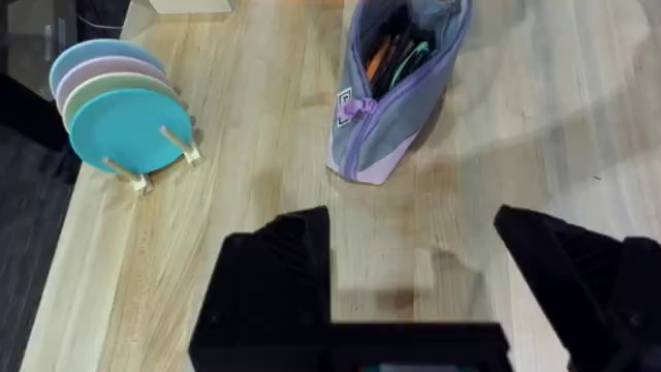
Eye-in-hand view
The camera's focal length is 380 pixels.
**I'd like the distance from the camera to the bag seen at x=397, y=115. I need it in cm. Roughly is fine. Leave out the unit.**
36

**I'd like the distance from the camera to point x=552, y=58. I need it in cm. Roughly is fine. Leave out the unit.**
44

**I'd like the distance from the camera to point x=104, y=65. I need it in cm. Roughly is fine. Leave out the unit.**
36

